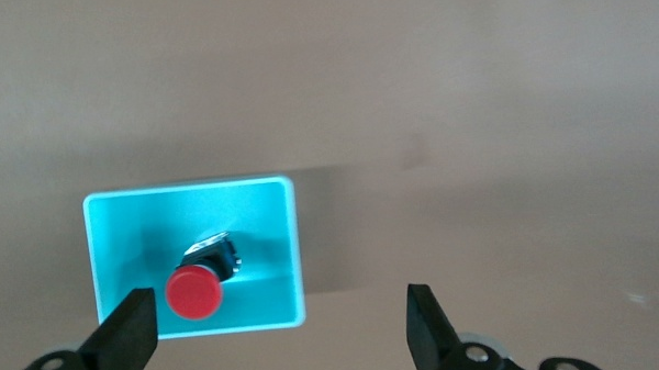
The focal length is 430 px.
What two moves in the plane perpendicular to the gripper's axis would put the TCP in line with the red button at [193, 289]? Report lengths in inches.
left by 2.7 in; down by 2.1 in

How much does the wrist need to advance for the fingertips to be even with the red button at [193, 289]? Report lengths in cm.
12.0 cm

